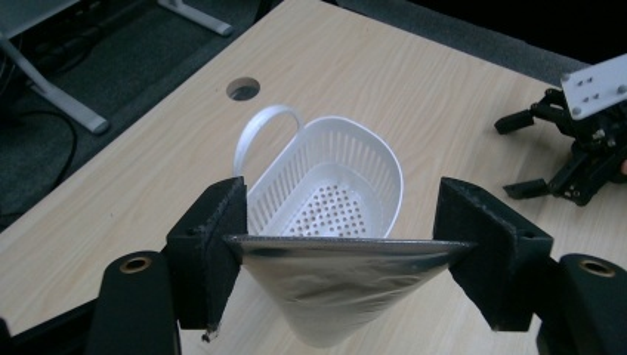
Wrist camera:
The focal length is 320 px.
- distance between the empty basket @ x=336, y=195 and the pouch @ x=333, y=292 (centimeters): 29.1
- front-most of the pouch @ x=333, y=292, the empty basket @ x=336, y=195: pouch
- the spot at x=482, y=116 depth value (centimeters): 43.8
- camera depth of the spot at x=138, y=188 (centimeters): 38.8
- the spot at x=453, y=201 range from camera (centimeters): 9.3
